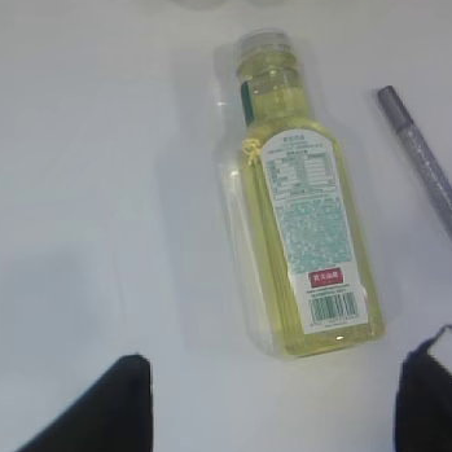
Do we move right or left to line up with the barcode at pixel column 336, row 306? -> right
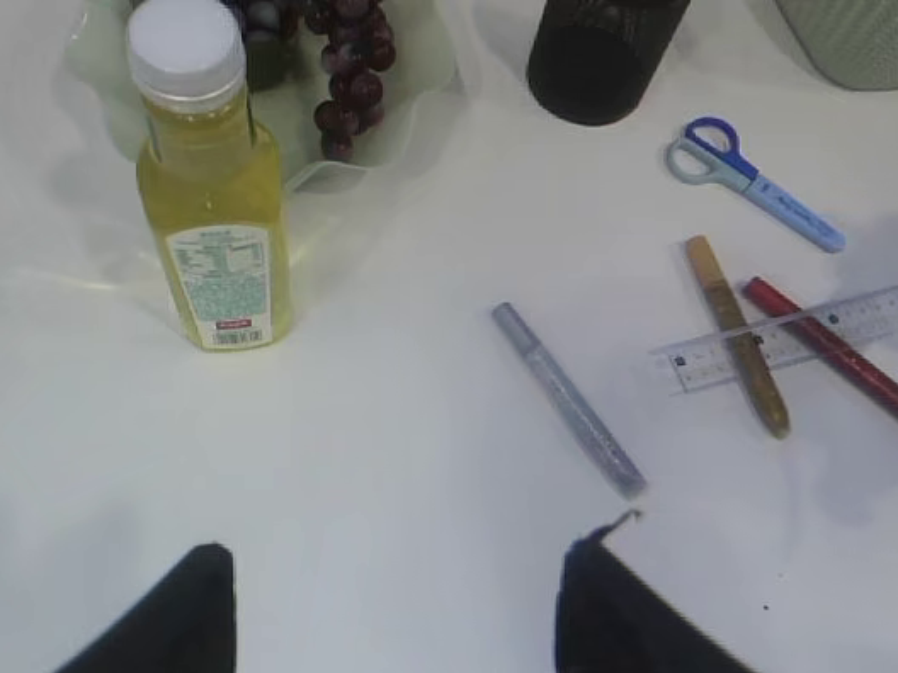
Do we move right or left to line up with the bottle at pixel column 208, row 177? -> left
